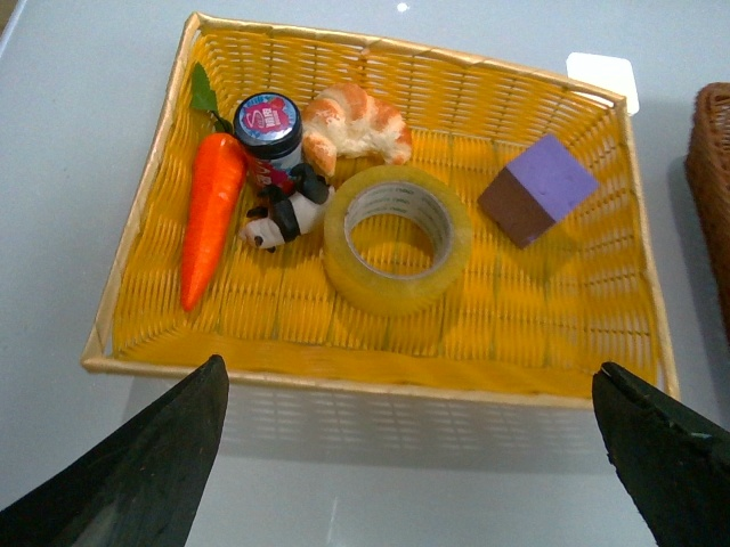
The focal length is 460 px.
Check whether the camera can see a small jar. Reply YES or NO.
YES

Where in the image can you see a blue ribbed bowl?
I can't tell, because I don't see any blue ribbed bowl.

From this vantage point, how far off is pixel column 161, row 413?
Around 3.1 inches

